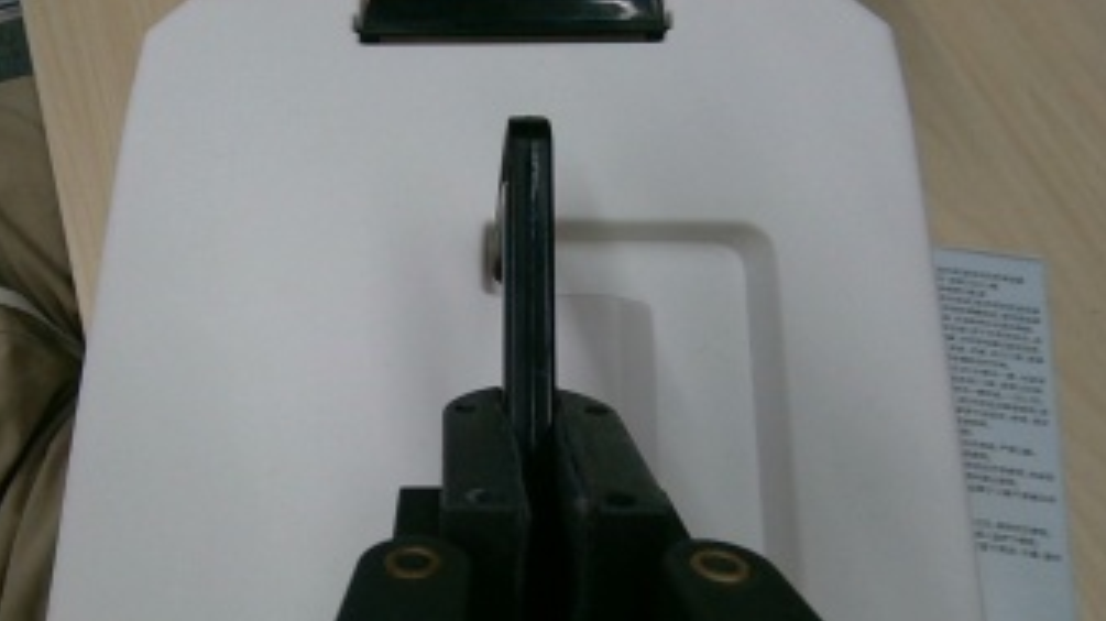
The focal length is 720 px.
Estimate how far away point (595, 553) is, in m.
0.073
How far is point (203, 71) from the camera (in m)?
0.156
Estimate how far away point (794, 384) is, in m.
0.135
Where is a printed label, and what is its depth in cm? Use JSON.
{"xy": [1008, 431], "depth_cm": 18.5}
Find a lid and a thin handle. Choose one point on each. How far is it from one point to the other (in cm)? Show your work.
Lid: at (265, 328), depth ~ 14.0 cm
Thin handle: at (529, 246), depth ~ 9.9 cm
Difference in the image plane ~ 4.8 cm
Depth difference = 14.0 - 9.9 = 4.1 cm
Total distance = sqrt(difference in the image plane**2 + depth difference**2) = sqrt(4.8**2 + 4.1**2) = 6.3 cm
